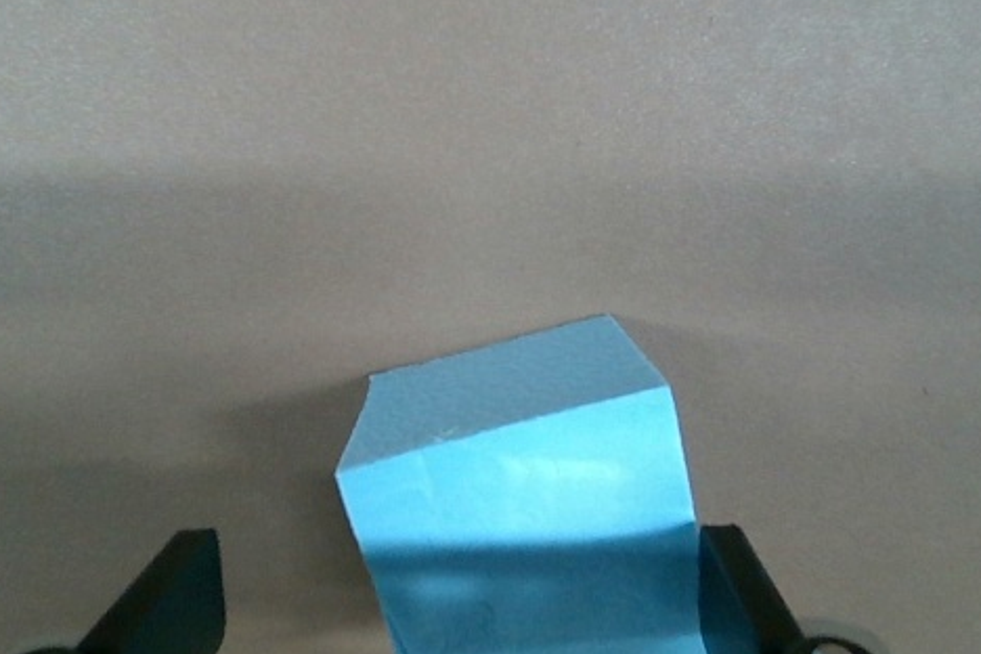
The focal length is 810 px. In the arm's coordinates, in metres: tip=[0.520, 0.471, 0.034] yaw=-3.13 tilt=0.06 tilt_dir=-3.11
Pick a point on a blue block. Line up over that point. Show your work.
Blue block: at (512, 474)
Where the gripper would land: (461, 541)
Offset right in the picture ≈ 0.009 m
Offset up in the picture ≈ 0.024 m
Picture right, in the arm's axes = (cos(yaw), sin(yaw)) = (cos(-3.13), sin(-3.13)) = (-1.000, -0.012)
Picture up, in the arm's axes = (-sin(yaw), cos(yaw)) = (0.012, -1.000)
Move = offset right × picture right + offset up × picture up = 0.009 × (-1.000, -0.012) + 0.024 × (0.012, -1.000) = (-0.009, -0.024) m
Goal = tip + move = (0.520, 0.471) + (-0.009, -0.024) = (0.511, 0.447) m
Distance to move = √((-0.009)² + (-0.024)²) = 0.026 m
Already lined up (within 0.02 m)? 0.026 ≥ 0.02, so no
